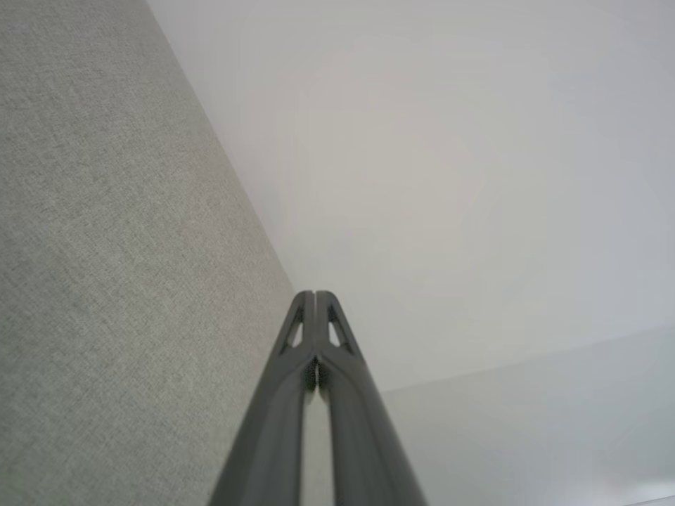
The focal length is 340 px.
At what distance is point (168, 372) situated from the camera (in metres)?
0.206

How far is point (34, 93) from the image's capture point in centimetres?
18.1

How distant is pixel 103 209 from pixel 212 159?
0.644 feet

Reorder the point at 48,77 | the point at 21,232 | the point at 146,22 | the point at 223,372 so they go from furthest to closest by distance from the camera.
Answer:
the point at 146,22
the point at 223,372
the point at 48,77
the point at 21,232

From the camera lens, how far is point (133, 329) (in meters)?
0.193

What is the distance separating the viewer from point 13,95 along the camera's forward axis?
0.169 metres

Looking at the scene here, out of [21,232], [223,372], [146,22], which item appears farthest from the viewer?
[146,22]

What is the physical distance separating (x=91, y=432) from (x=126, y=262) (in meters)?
0.096

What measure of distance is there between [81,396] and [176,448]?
68 millimetres

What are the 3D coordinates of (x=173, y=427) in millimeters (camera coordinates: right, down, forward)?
(-98, 105, 196)

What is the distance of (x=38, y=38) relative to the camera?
19.8cm

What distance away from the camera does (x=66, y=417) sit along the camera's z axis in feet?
0.472

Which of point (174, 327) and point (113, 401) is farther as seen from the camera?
point (174, 327)

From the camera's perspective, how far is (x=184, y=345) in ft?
0.747

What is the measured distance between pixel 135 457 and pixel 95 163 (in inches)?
6.86

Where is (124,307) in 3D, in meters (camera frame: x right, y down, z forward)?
(-0.124, 0.032, 0.192)

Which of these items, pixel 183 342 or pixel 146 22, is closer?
pixel 183 342

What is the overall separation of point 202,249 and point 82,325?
0.430 ft

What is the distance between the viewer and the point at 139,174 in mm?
243

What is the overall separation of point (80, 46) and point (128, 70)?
4.8 centimetres

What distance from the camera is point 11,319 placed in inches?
5.34

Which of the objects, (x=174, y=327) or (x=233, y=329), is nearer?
(x=174, y=327)

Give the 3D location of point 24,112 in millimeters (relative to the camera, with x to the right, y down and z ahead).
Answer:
(-166, -75, 172)
